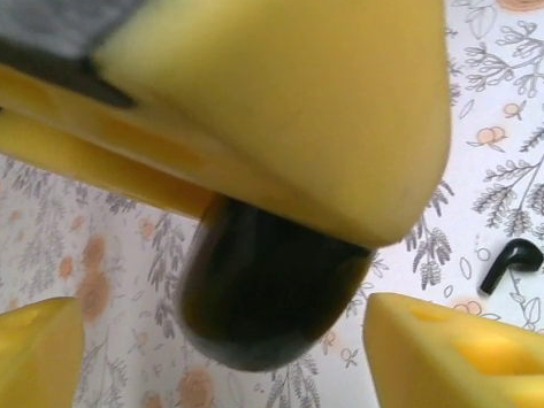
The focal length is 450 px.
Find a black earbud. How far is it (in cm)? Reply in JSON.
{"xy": [521, 255], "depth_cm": 21.1}
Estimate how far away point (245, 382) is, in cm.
27.3
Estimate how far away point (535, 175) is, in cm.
23.1
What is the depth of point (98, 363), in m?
0.35
